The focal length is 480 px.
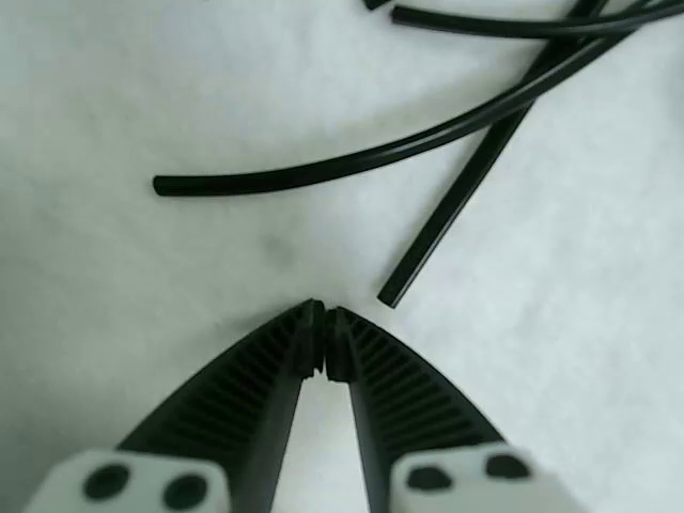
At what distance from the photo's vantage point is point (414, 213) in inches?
5.02

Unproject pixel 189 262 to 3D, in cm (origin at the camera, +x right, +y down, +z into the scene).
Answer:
(-3.9, 0.4, 13.0)

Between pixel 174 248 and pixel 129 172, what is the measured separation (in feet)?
0.072

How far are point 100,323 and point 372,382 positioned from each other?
0.267 feet

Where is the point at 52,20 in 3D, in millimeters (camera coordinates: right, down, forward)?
(-65, -52, 111)

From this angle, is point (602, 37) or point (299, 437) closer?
point (602, 37)

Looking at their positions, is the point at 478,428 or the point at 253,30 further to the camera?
the point at 253,30

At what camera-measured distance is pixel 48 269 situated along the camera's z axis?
0.426 ft

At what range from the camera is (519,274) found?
13.7cm

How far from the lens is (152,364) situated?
0.139m

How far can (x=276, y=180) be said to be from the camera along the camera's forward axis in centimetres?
11.7

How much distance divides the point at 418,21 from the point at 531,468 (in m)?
0.095

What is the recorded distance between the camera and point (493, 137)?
12.1 cm

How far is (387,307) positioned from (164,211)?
0.215 ft

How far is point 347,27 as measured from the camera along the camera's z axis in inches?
4.51

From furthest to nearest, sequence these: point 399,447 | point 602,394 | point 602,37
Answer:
point 602,394, point 602,37, point 399,447

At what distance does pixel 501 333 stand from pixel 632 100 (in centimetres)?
7.1

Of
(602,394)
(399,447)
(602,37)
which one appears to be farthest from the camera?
(602,394)

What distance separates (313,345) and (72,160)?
0.075 m

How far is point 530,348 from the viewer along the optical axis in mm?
144

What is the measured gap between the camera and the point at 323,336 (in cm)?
12.4

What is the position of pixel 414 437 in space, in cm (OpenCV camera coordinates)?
(1.3, 3.3, 8.4)
